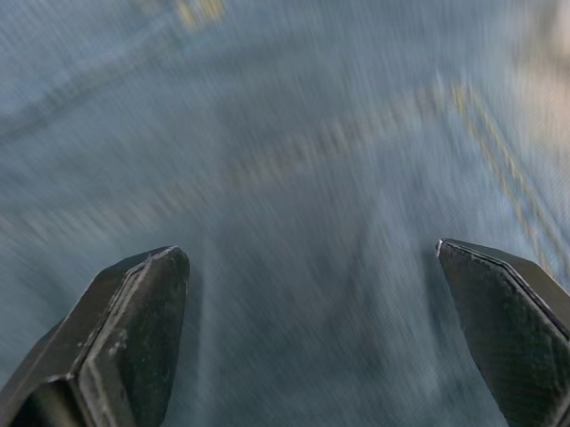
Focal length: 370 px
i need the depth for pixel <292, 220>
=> approximately 10.9 centimeters
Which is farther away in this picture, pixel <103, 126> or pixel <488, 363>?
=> pixel <103, 126>
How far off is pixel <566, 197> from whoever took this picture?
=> approximately 10.4 centimeters
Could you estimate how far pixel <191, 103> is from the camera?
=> approximately 12.2 centimeters
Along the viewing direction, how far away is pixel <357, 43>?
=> approximately 12.3 centimeters
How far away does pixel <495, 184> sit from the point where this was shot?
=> approximately 11.0 centimeters
